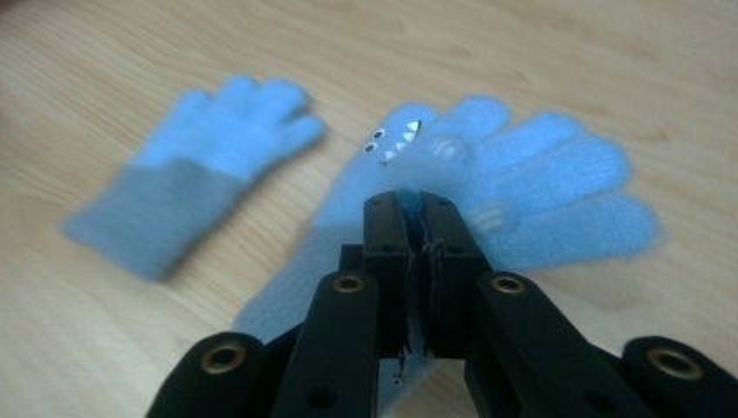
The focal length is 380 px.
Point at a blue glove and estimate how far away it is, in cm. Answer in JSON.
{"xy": [227, 134], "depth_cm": 19.9}
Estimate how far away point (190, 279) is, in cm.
17.4
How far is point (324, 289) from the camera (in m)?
0.072
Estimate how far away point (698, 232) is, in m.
0.174
